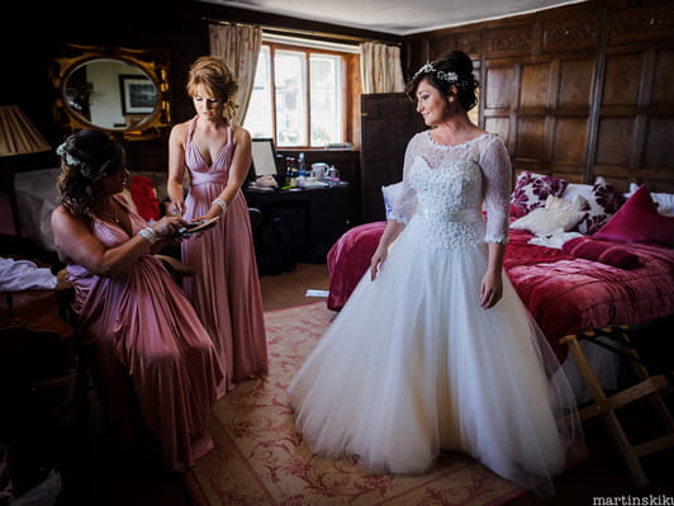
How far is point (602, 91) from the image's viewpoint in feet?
14.7

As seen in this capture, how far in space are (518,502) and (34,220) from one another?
3509 millimetres

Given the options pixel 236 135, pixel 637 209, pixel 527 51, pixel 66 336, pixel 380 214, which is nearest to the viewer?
pixel 66 336

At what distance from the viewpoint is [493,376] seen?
1.92 meters

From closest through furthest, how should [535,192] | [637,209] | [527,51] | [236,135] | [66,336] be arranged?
[66,336] < [236,135] < [637,209] < [535,192] < [527,51]

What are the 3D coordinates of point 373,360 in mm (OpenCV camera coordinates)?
(158, 468, 2073)

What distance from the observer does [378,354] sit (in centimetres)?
207

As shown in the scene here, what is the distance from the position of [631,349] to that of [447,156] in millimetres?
1285

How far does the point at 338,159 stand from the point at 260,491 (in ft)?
15.5

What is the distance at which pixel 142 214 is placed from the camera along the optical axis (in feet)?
12.2

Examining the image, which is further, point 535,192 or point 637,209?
point 535,192

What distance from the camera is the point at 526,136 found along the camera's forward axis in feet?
16.9

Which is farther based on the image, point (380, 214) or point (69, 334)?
point (380, 214)

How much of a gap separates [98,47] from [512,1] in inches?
153

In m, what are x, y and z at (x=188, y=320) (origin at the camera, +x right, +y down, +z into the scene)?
(-0.66, 0.30, 2.14)

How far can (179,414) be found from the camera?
2.02 metres

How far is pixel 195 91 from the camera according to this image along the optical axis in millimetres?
2493

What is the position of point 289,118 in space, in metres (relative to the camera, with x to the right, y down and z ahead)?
(-0.59, -1.67, 5.97)

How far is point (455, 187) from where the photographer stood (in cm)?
199

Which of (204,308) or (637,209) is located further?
(637,209)

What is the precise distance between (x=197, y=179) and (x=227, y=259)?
0.47 metres

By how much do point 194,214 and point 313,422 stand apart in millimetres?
1266

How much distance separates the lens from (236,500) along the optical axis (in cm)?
192
